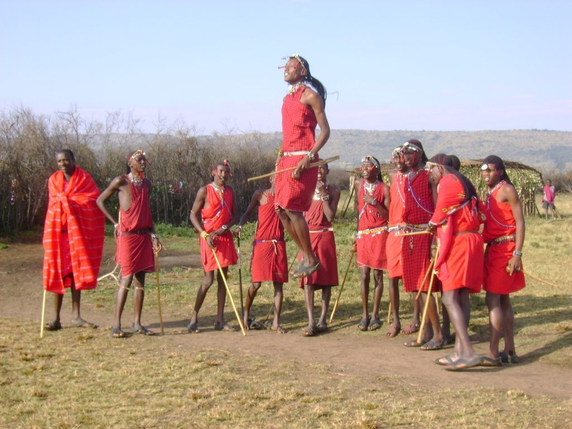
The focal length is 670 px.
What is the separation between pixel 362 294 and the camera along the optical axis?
847 cm

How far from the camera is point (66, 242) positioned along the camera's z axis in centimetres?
830

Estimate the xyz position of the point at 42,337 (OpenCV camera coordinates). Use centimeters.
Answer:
(-281, 142, 779)

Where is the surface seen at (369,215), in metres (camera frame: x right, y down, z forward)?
(1.06, 0.01, 8.54)

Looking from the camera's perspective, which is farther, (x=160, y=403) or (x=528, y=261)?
(x=528, y=261)

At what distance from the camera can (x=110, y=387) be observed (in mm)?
5699

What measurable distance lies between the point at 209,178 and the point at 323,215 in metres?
15.3

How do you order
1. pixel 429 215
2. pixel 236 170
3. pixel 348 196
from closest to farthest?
pixel 429 215
pixel 236 170
pixel 348 196

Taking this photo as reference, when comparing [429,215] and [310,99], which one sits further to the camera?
[429,215]

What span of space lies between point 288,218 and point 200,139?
18.8m

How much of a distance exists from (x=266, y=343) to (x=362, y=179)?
2.48 m

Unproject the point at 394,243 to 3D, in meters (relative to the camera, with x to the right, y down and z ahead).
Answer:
(1.27, 0.34, 7.88)

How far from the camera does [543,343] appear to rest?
7.29 m

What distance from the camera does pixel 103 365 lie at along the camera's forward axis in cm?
641

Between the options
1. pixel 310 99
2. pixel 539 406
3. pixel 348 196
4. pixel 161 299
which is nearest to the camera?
pixel 539 406

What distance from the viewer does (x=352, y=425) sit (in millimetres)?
4668

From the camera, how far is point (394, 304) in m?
8.16

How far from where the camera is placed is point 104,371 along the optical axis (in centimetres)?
619

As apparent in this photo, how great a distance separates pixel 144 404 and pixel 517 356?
3.70 m

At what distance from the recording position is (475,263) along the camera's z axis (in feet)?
20.6

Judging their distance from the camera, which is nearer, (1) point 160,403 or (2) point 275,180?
(1) point 160,403

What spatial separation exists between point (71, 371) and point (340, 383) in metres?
2.48

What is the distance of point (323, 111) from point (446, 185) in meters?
1.34
